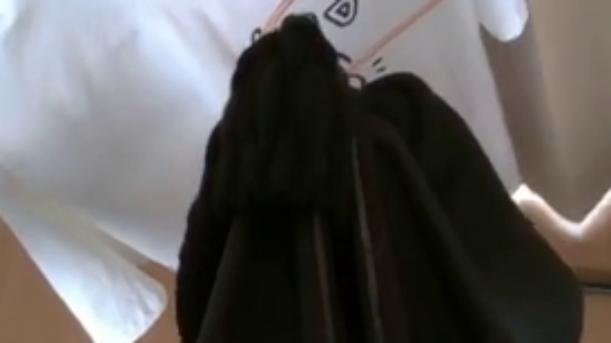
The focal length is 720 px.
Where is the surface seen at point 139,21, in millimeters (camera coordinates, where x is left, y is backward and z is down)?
(113, -494, -103)

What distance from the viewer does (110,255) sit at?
0.587 metres

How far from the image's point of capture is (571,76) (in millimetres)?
896

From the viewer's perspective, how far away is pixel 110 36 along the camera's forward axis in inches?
19.21

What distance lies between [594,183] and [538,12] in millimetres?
511

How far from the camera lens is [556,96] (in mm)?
911

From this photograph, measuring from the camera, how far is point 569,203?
1.207 meters

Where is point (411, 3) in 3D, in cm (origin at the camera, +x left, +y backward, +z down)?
(-9.7, -66.9, -15.4)

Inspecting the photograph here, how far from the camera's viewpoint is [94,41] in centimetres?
48.1

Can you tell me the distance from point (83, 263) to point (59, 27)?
195 millimetres

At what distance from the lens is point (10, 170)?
487 mm

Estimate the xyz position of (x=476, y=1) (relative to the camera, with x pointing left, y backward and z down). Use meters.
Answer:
(-0.167, -0.716, -0.167)

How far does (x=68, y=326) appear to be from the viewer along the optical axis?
1596 millimetres

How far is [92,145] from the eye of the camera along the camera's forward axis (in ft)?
1.708
